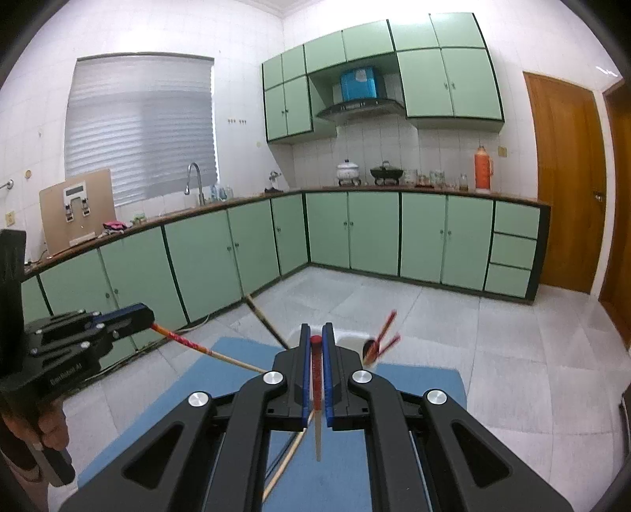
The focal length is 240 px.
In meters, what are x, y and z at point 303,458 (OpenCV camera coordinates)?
(-0.018, 0.290, 0.285)

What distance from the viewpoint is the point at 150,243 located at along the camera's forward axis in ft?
3.923

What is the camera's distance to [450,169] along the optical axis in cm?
185.4

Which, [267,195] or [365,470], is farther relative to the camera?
[267,195]

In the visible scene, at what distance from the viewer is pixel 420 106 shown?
1.430 metres

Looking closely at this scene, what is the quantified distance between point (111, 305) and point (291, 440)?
4.406 ft

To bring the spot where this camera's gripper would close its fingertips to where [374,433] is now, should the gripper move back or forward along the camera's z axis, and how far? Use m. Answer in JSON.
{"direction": "back", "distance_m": 0.073}

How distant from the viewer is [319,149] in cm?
258.7

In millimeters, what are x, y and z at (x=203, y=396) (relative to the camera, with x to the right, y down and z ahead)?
(-37, 43, 66)

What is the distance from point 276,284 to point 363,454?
1938 mm

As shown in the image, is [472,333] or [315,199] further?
[315,199]

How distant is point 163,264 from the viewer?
4.240 ft

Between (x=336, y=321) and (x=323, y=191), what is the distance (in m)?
1.199

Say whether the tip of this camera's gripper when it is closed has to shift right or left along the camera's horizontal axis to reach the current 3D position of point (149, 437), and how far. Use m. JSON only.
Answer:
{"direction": "left", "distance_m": 0.050}

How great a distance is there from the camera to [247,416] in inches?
2.42

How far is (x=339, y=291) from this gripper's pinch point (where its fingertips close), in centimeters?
183.0

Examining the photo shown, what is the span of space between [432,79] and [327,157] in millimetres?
1511

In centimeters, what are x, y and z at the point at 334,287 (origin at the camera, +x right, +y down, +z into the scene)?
(15.9, 16.2, 202.0)

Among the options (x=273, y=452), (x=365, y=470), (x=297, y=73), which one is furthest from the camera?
(x=297, y=73)

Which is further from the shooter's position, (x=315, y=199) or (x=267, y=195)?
(x=315, y=199)

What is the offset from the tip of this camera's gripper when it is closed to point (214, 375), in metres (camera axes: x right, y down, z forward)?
(-0.225, 0.201, 0.338)

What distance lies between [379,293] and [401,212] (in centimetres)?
65.8

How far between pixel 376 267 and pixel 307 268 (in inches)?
28.76

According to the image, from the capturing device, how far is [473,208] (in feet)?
4.653

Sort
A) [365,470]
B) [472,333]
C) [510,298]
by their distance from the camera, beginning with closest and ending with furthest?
[365,470]
[472,333]
[510,298]

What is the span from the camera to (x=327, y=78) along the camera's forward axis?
1.950 m

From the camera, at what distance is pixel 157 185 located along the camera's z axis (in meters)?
1.574
